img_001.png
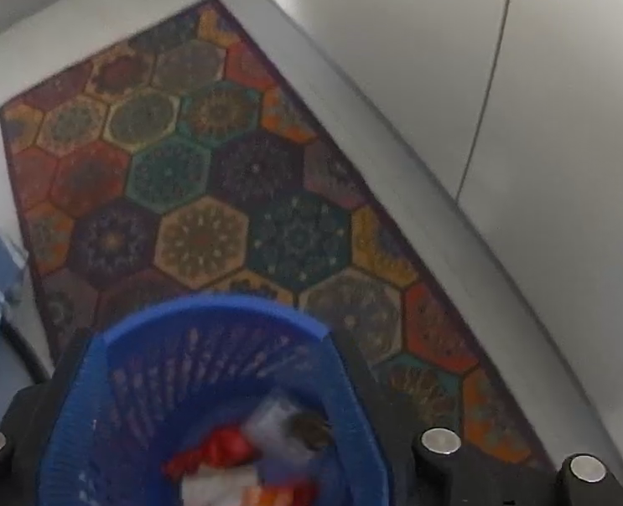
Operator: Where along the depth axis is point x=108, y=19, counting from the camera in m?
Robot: Roughly 0.881 m.
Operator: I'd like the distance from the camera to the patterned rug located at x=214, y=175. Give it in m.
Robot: Roughly 0.706 m.
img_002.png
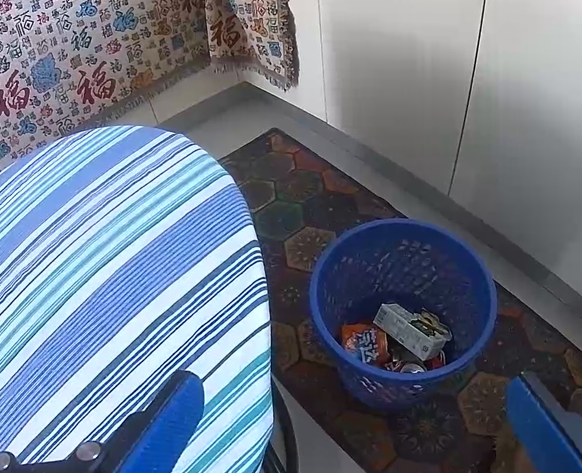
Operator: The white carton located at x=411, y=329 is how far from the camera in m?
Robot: Roughly 0.593 m.
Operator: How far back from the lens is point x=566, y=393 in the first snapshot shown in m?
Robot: Roughly 0.552 m.
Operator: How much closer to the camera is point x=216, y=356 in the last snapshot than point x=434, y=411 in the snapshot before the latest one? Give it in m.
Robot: 0.355 m.
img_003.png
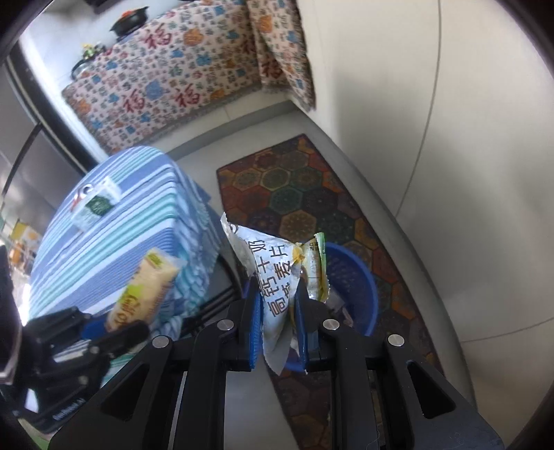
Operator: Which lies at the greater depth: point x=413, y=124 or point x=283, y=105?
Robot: Point x=283, y=105.
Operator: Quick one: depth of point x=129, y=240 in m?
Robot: Roughly 0.252 m.
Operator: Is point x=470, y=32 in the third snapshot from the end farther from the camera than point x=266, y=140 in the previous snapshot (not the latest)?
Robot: Nope.
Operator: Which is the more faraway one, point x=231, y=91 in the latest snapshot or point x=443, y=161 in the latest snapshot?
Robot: Point x=231, y=91 in the latest snapshot.
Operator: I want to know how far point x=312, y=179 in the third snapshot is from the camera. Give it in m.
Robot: Roughly 0.815 m.
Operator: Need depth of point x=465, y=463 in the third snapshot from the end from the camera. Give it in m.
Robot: Roughly 0.075 m.
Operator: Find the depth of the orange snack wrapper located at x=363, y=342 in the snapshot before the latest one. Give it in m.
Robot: Roughly 0.620 m.
